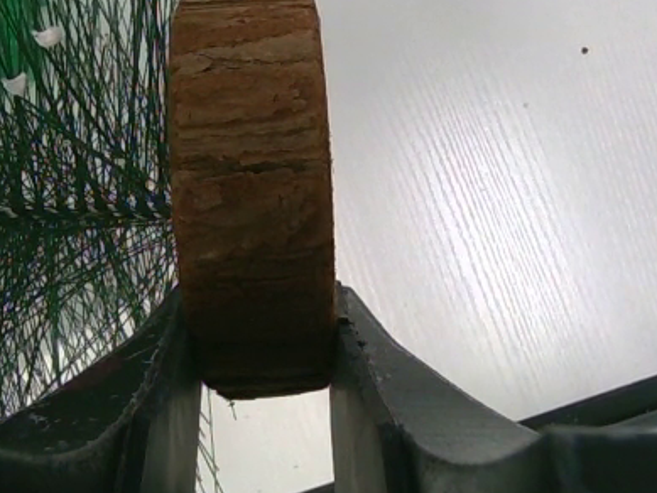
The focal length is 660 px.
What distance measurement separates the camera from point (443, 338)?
1.165ft

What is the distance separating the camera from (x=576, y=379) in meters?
0.357

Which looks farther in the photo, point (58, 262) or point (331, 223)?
point (58, 262)

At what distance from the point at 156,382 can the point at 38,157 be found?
3.00 inches

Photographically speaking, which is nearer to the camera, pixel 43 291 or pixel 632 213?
pixel 43 291

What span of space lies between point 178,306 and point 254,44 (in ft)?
0.167

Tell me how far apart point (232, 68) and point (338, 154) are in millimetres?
239

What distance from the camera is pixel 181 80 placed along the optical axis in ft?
0.346

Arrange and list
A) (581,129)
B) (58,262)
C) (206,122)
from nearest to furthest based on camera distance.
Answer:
(206,122), (58,262), (581,129)

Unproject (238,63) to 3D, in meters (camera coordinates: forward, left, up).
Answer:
(0.107, 0.015, 0.030)

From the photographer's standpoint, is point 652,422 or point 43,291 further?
point 652,422

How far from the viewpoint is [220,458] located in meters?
0.363

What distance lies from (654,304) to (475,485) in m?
0.340

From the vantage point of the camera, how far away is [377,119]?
0.342 metres

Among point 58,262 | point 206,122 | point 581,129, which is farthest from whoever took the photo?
point 581,129

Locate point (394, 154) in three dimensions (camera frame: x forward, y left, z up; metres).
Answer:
(0.344, -0.034, 0.048)

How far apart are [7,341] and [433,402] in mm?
114

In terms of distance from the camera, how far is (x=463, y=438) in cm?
7.3

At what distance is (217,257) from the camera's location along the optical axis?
0.109m

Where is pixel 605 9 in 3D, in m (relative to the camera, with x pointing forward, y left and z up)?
(0.336, -0.140, 0.120)

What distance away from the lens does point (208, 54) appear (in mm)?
107

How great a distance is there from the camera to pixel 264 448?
14.26 inches

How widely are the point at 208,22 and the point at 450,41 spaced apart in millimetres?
251
